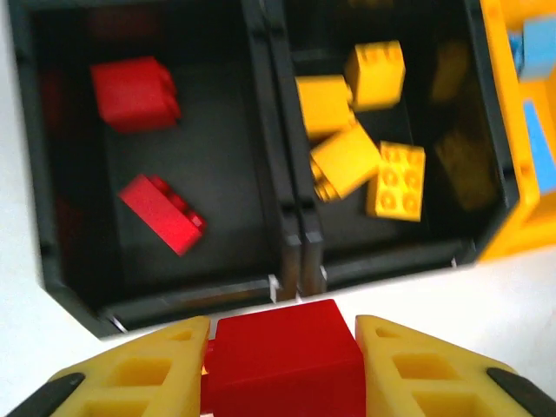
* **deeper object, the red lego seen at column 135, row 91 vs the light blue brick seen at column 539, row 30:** light blue brick
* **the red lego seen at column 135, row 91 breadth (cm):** 5
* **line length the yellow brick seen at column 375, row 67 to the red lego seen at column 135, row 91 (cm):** 15
